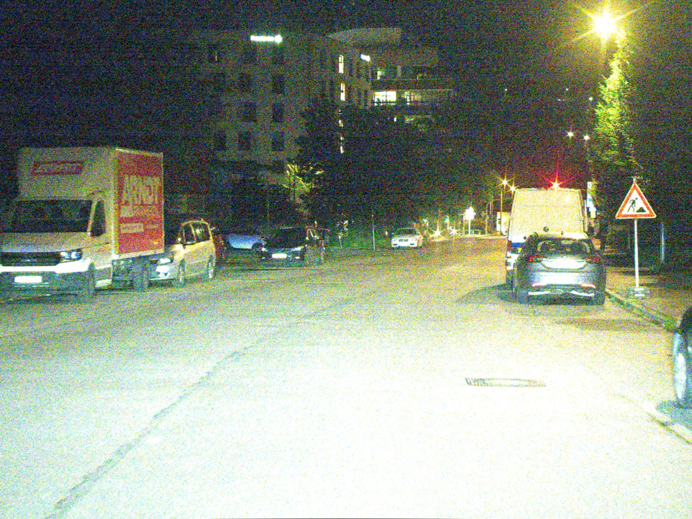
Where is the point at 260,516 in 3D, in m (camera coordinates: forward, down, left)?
(8.04, 1.38, 0.46)

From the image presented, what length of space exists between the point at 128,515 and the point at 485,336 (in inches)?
534

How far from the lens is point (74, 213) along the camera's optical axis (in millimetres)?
31520

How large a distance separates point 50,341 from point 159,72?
772 inches

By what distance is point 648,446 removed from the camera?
10.9m

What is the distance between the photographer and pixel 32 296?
1244 inches

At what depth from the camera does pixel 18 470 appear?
31.1 ft

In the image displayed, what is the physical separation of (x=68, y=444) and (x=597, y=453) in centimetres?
379

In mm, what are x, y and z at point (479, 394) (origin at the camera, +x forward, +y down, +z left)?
(13927, 1262, -1255)

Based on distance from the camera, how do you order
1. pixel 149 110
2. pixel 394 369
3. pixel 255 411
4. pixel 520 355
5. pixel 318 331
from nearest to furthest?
pixel 255 411, pixel 394 369, pixel 520 355, pixel 318 331, pixel 149 110

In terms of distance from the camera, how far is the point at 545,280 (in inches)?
1181

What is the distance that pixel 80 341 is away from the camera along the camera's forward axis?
19613 mm

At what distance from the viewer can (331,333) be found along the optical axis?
21326mm

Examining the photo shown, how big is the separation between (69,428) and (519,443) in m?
3.46

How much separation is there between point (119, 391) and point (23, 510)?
19.4 feet

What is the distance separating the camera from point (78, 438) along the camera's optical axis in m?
10.9

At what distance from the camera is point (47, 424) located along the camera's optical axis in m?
11.8

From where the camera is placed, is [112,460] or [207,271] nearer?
[112,460]

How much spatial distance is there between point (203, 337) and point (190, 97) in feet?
71.5

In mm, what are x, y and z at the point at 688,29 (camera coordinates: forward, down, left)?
(38160, -5867, -8793)

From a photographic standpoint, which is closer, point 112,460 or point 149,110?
point 112,460

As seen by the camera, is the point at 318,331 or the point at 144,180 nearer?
the point at 318,331

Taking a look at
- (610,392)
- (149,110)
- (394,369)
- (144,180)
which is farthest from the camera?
(149,110)
